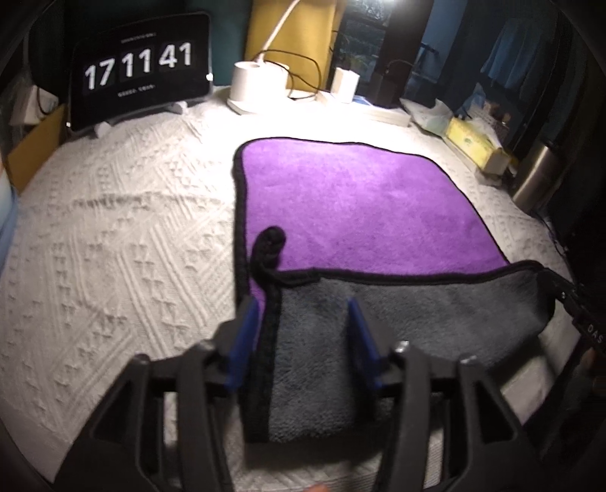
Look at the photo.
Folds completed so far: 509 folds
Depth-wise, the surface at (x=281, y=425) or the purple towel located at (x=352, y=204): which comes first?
the surface at (x=281, y=425)

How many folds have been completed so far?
509 folds

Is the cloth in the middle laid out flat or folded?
It is partly folded, with one part turned over on top of the rest.

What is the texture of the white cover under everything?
It has a raised, quilted-looking pattern of zigzag and diagonal lines.

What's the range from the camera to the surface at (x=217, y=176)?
19.9 centimeters

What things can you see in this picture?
There is a two-tone cloth with black edging, a digital clock, a tissue pack, a metal cylinder, a white round object with a cable, and the black gripper jaws, around a white covered surface.

